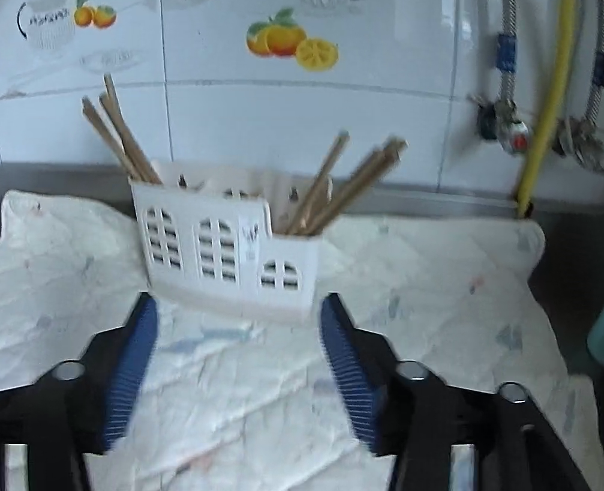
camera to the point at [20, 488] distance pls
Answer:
Its depth is about 0.179 metres.
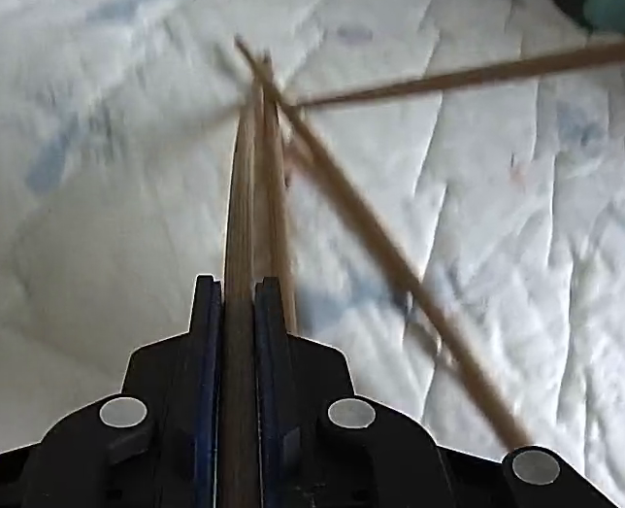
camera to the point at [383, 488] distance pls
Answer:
Its depth is about 0.072 metres.
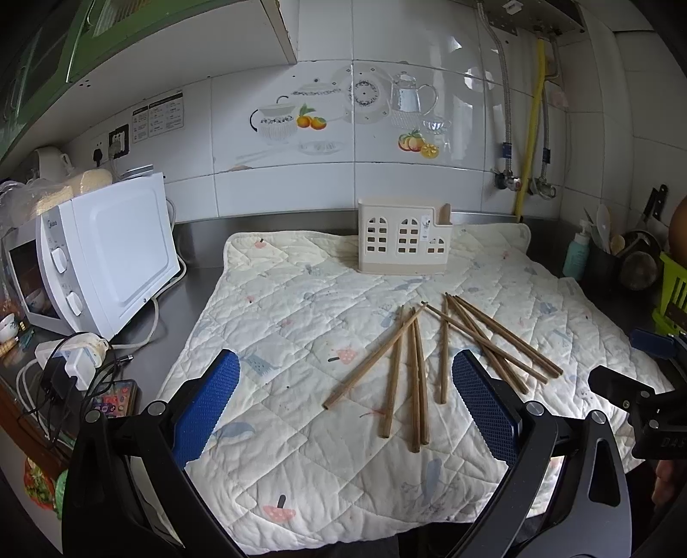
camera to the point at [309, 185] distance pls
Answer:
Its depth is about 0.568 metres.
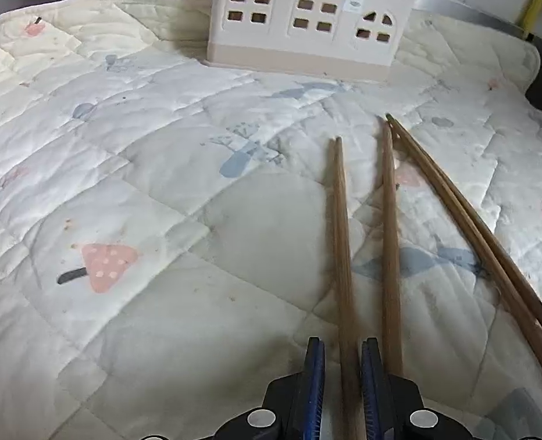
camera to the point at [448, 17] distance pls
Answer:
Its depth is about 0.377 metres.
